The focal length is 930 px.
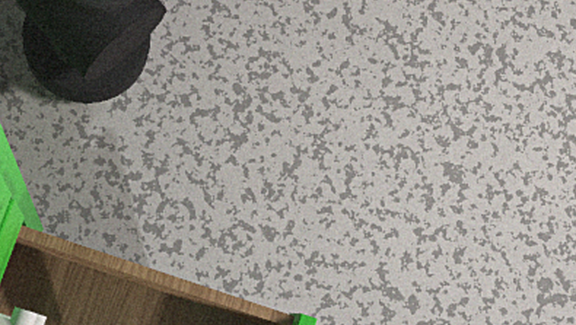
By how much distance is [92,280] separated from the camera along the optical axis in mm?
677

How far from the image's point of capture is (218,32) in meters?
0.970

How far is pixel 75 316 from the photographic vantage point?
0.670 metres

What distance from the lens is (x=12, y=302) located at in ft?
2.175

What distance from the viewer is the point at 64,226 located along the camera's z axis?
0.902 meters

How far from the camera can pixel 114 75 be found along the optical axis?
903 mm
